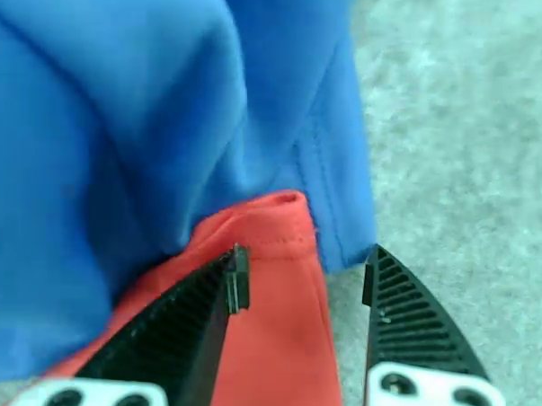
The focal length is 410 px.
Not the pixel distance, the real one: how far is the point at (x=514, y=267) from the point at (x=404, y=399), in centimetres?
Between the point at (x=514, y=267) and the point at (x=404, y=399), the distance is 9.6 cm.

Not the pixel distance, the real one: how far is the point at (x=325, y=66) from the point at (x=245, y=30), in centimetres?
Between the point at (x=325, y=66) and the point at (x=245, y=30), the distance is 2.2 cm.

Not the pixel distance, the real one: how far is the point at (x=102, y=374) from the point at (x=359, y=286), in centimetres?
Between the point at (x=102, y=374) and the point at (x=359, y=286), the distance is 8.6 cm.

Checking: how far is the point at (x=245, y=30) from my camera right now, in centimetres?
The point at (x=245, y=30) has a depth from the camera of 9.5 cm.

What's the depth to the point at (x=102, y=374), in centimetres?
The distance from the camera to the point at (x=102, y=374) is 8.0 cm.

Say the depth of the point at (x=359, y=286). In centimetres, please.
From where the picture was taken, the point at (x=359, y=286) is about 13.8 cm away.

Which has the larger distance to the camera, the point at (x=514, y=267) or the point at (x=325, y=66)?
Between the point at (x=514, y=267) and the point at (x=325, y=66), the more distant from the lens is the point at (x=514, y=267).

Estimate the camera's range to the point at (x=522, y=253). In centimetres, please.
The point at (x=522, y=253) sits 14.2 cm from the camera.

